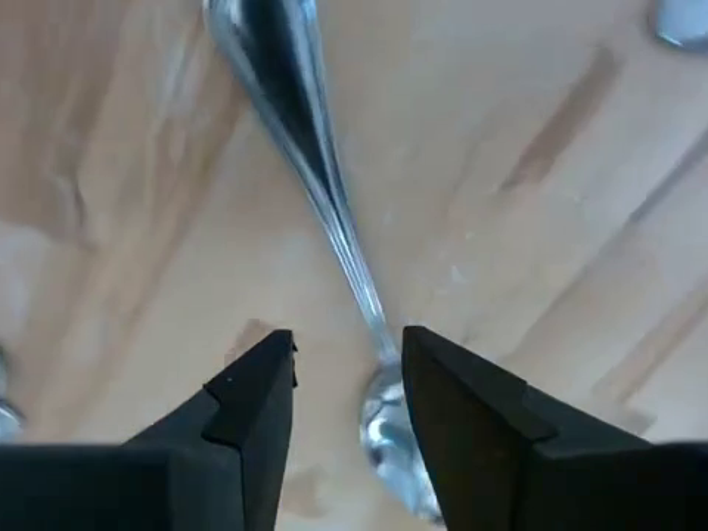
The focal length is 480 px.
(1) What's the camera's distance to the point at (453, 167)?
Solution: 0.135 metres.
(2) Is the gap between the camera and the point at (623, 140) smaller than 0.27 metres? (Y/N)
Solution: Y.
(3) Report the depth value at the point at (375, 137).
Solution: 0.125 metres.
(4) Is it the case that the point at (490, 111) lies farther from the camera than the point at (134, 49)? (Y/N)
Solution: Y.
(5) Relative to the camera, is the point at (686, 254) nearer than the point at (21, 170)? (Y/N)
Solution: N.
